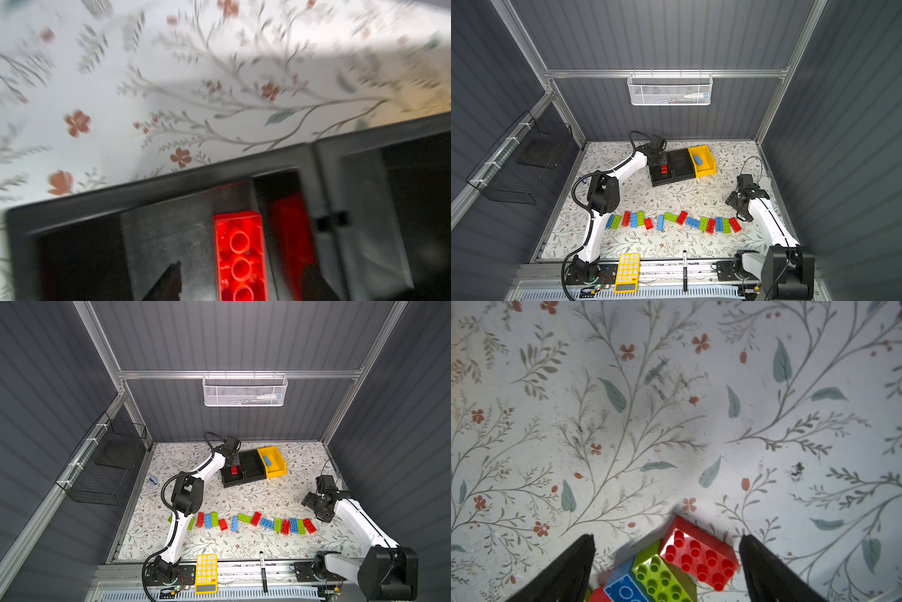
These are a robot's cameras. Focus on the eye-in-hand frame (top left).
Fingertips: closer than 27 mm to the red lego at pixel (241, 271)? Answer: Nope.
